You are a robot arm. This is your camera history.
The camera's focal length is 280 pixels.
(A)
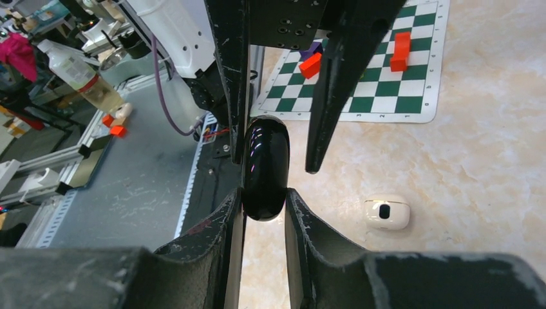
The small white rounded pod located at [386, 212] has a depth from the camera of 33 cm.
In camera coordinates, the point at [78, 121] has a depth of 292 cm.
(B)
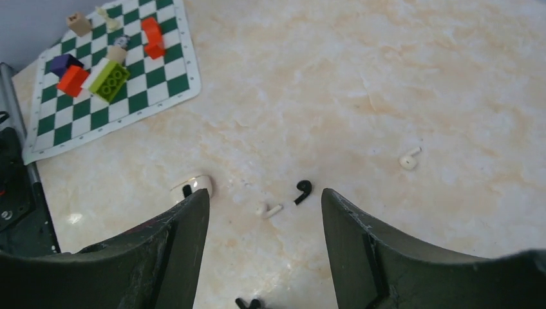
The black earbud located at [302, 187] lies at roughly 33 cm from the camera.
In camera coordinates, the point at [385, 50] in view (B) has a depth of 38 cm.
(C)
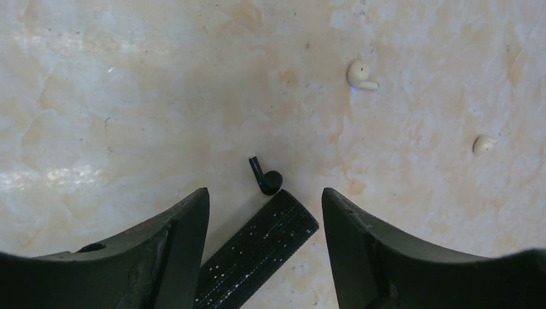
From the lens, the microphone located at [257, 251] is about 18 cm away.
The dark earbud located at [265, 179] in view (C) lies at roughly 20 cm from the camera.
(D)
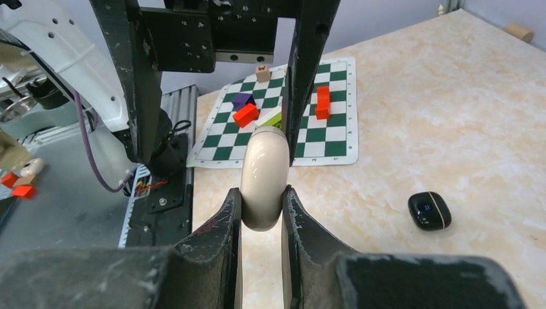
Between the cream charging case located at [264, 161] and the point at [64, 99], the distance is 90 cm.
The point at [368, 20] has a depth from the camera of 74 cm.
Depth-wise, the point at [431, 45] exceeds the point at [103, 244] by 14 cm.
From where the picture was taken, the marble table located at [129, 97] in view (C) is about 16 cm away.
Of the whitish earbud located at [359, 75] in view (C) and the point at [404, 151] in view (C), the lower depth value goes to the whitish earbud located at [359, 75] in view (C).
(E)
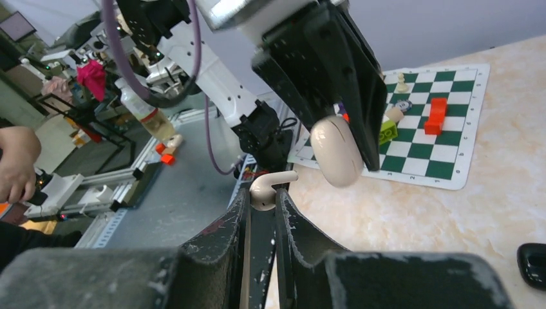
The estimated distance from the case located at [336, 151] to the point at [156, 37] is 38 cm.
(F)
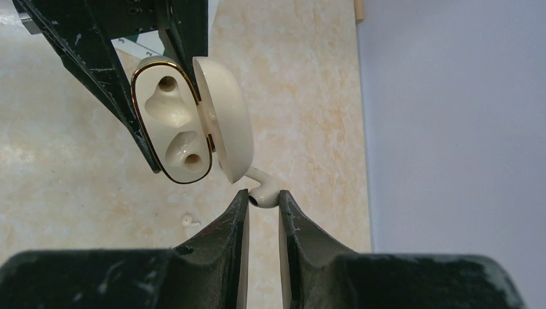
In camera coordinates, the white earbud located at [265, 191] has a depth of 14 cm.
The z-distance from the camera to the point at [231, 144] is 11 cm.
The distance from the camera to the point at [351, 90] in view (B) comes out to 37 cm.
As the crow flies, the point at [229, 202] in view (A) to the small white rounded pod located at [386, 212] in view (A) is 27 cm.
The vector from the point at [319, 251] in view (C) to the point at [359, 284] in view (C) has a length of 16 cm.
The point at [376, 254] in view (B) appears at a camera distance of 7 cm.
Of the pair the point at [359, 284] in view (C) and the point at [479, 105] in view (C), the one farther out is the point at [479, 105] in view (C).
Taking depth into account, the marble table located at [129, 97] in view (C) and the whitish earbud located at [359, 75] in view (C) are 15 cm apart.
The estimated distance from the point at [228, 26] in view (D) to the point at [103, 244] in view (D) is 46 cm.
